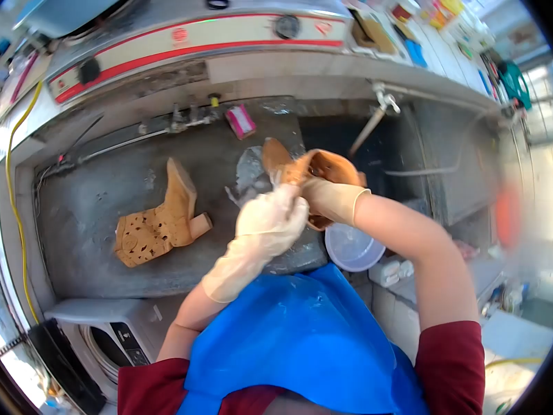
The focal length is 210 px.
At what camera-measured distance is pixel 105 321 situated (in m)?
0.42

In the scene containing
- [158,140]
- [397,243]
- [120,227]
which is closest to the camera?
[397,243]

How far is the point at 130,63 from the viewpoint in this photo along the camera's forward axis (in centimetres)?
27.3

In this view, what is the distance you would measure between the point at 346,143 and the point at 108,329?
1420 mm

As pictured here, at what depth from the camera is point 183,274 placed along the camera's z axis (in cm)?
63.1

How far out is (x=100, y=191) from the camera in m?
0.58

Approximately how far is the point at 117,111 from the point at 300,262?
0.76 metres

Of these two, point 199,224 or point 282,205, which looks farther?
point 199,224

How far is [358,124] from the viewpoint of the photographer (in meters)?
0.98

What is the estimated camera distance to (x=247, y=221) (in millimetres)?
287

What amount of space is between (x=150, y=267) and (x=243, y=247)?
0.51 metres

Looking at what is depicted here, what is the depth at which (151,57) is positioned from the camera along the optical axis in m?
0.28

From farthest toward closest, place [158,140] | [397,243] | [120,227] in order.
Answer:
[158,140]
[120,227]
[397,243]

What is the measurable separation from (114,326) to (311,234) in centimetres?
72.1

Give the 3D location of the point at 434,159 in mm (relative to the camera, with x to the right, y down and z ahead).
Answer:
(780, -222, 814)

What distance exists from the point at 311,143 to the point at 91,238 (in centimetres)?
137.5

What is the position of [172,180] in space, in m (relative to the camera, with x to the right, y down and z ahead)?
(-0.295, -0.076, 0.550)

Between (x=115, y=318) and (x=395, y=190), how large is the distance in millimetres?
1376

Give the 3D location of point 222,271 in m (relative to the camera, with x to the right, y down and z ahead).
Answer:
(-0.077, 0.093, 0.293)

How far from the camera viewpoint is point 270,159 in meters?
0.62

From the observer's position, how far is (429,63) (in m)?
0.44
